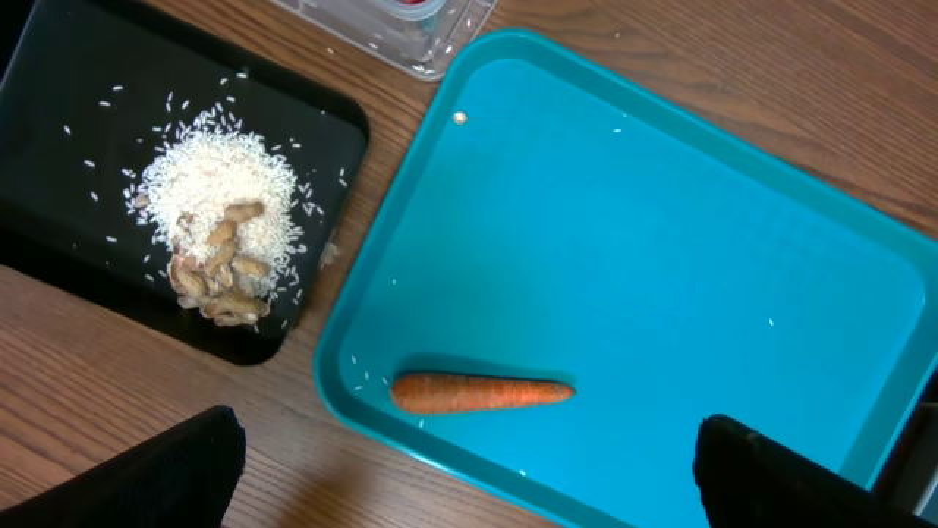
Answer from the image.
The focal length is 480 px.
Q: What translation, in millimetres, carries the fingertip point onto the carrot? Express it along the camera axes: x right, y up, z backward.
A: (-28, -54, -231)
